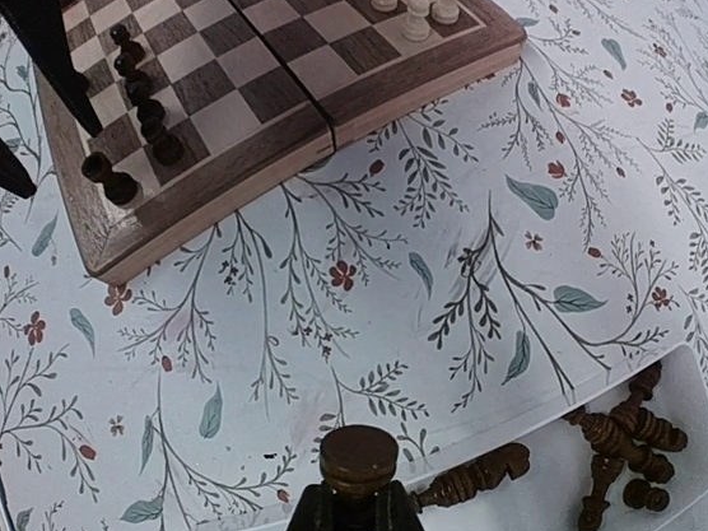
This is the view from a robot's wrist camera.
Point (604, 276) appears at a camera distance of 21.1 centimetres.
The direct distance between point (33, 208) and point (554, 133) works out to 33.3 centimetres.
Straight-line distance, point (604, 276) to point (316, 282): 15.6 centimetres.
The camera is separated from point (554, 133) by 23.7 centimetres.
